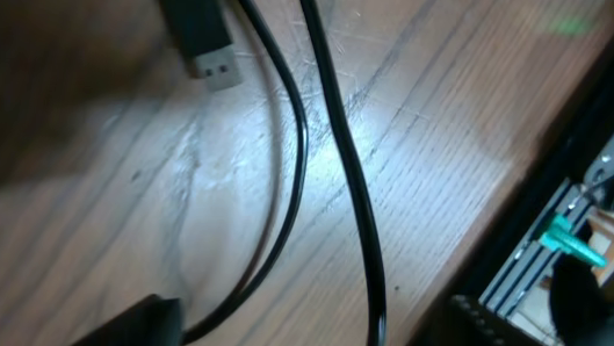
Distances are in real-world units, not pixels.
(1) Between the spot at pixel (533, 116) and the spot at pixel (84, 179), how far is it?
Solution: Around 9.1 in
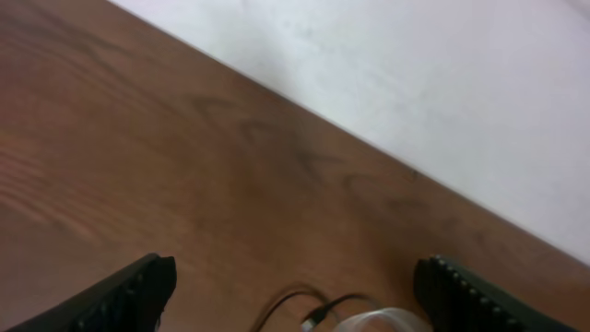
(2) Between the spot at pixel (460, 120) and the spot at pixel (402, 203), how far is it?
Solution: Around 7.3 in
